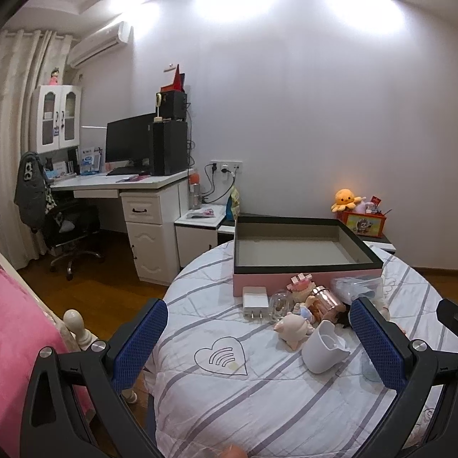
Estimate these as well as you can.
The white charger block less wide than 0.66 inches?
No

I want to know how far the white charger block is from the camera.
Roughly 13.0 inches

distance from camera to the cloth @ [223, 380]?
Roughly 8.4 inches

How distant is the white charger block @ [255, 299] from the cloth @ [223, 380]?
Roughly 5.5 inches

